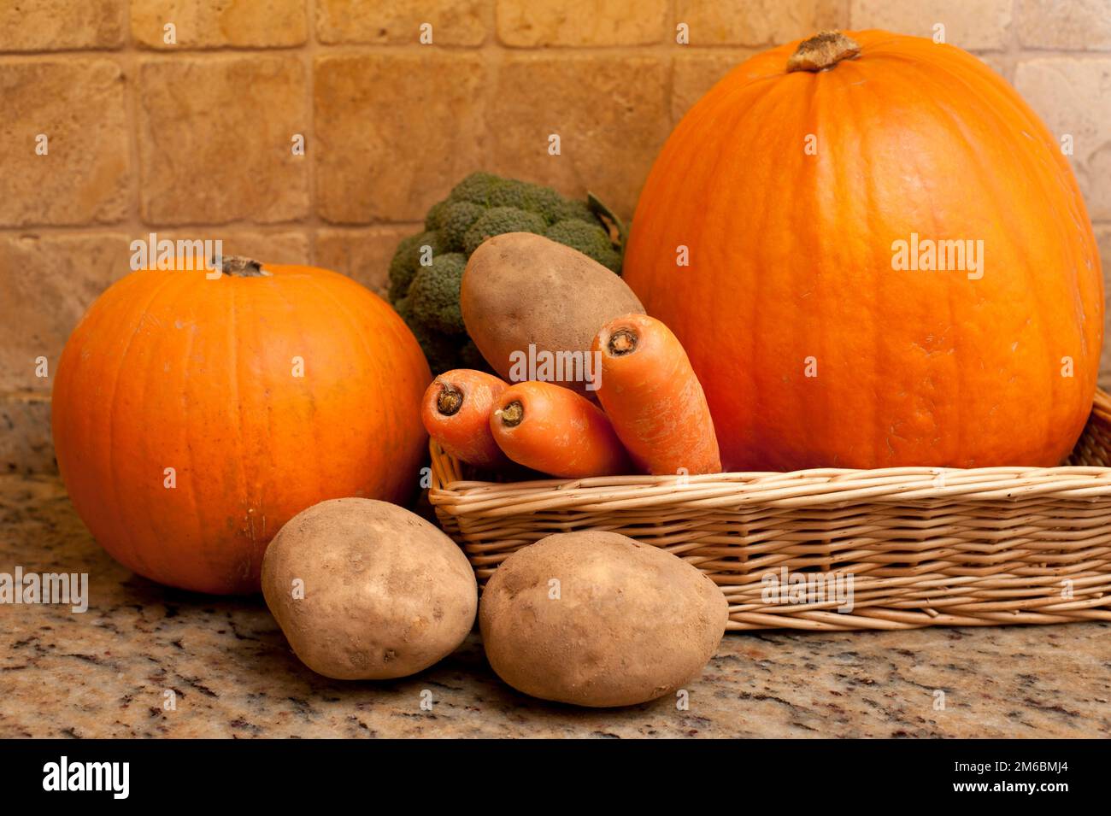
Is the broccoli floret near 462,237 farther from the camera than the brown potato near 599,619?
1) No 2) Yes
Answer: 2
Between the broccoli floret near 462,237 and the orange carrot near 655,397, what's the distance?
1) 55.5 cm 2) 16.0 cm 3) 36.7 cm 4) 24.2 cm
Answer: 4
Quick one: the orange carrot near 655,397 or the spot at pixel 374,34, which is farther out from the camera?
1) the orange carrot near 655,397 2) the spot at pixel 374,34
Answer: 2
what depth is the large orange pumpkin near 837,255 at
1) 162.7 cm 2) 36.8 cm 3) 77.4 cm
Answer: 3
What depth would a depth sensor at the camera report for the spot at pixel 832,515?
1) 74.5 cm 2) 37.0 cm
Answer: 1
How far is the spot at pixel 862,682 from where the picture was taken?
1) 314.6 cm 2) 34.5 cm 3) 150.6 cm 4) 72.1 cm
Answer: 4
